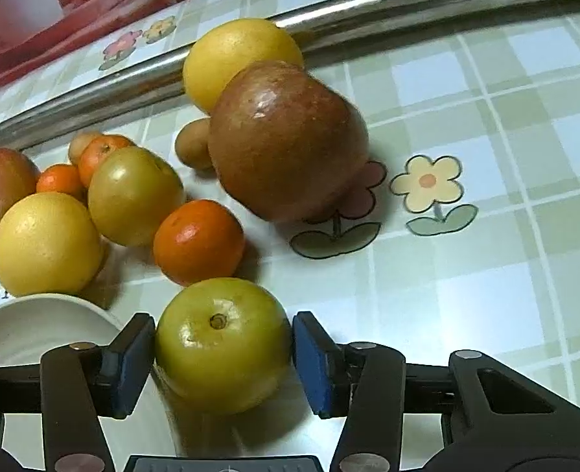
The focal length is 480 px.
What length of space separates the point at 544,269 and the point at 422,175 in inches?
2.57

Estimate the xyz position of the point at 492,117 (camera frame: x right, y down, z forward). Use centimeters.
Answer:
(9.1, -5.1, 19.7)

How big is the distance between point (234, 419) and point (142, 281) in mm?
87

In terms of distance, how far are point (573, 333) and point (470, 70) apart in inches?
5.29

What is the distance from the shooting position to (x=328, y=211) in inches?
8.07

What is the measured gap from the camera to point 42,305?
7.88 inches

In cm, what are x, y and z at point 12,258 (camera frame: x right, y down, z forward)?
(-13.1, 1.2, 20.4)

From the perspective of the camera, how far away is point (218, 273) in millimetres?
191

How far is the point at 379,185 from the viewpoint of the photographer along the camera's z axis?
202 millimetres

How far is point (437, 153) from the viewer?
199 millimetres

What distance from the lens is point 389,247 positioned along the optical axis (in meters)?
0.185

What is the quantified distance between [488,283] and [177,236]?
0.394 feet

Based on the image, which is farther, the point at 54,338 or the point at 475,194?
the point at 54,338

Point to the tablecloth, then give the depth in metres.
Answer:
(571, 210), 0.162 metres

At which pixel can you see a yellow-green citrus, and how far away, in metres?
(223, 345), 0.127 metres

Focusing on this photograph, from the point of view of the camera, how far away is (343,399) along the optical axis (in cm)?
10.1

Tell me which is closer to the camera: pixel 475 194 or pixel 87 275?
pixel 475 194

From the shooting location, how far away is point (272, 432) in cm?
16.2
